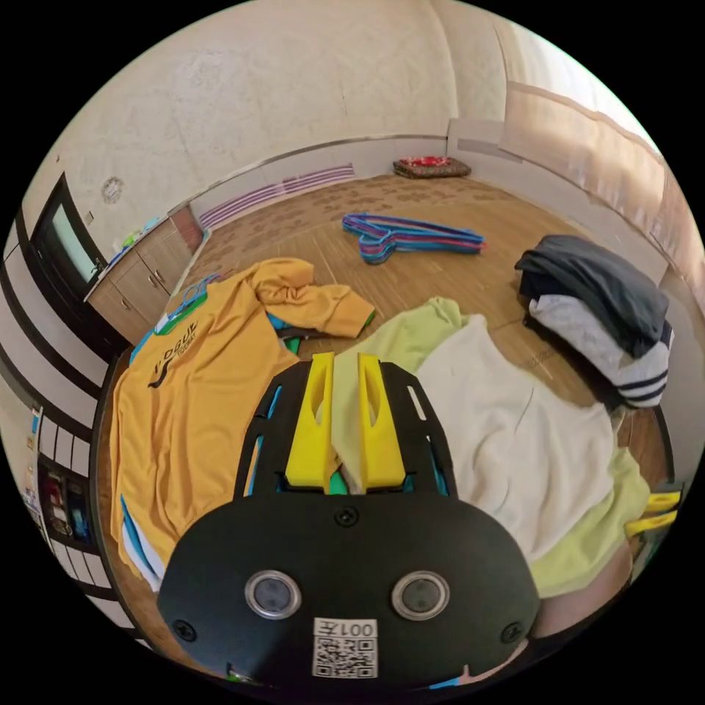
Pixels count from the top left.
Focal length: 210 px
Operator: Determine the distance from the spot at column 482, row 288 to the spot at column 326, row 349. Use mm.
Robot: approx 368 mm
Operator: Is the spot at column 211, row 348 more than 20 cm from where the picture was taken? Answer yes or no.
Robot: Yes.
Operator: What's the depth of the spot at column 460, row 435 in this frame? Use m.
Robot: It's roughly 0.224 m from the lens.
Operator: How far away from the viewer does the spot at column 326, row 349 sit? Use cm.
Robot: That's 36.3 cm.
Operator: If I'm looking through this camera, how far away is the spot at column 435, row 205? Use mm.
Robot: The camera is 761 mm from the spot at column 435, row 205.
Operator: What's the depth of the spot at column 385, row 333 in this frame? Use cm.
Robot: Depth: 30.5 cm.
